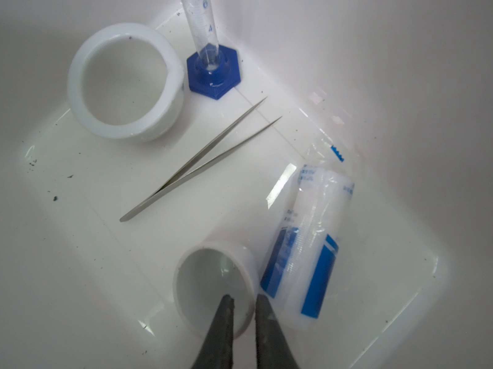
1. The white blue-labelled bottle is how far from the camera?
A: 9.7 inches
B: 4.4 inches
B
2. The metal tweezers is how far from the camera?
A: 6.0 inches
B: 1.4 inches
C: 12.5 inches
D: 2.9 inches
A
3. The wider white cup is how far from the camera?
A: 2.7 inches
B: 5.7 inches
B
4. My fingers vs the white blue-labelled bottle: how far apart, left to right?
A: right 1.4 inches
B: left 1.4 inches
A
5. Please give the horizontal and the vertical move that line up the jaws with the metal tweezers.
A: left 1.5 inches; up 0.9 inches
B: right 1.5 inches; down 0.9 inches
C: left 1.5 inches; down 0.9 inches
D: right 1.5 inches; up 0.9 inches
A
